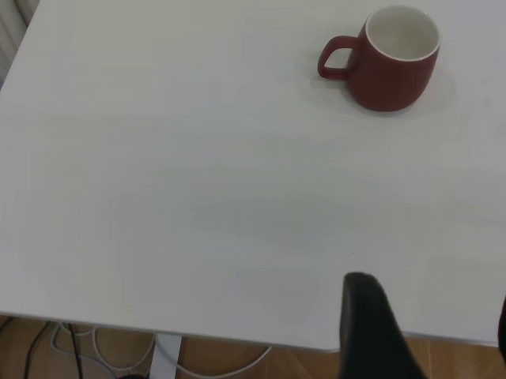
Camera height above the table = 475 millimeters
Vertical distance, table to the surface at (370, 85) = 37 millimeters
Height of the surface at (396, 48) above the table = 39 millimeters
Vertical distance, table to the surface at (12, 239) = 0 millimeters
